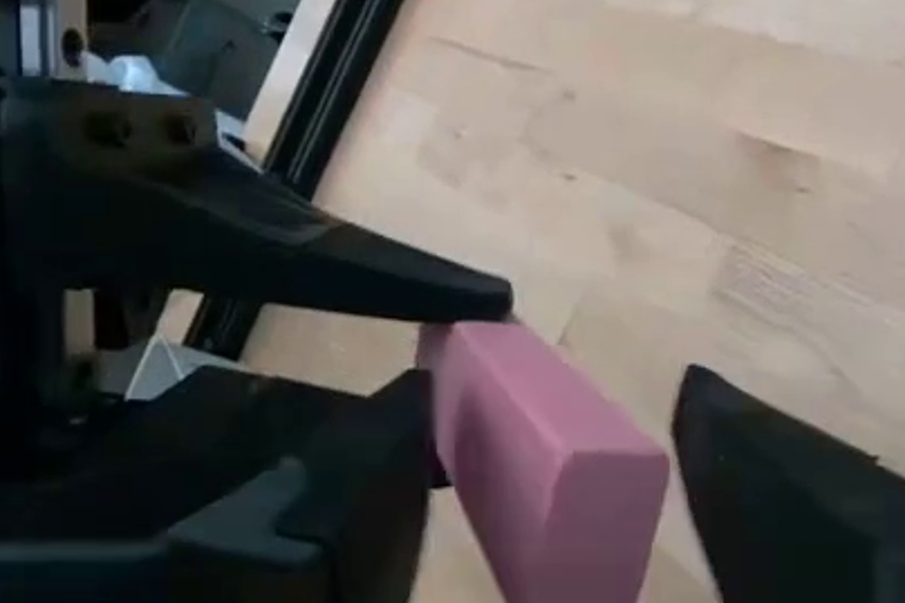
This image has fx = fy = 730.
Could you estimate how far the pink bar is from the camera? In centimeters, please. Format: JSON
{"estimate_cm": 8.2}

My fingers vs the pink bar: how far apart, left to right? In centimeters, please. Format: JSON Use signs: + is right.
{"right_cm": -0.3}

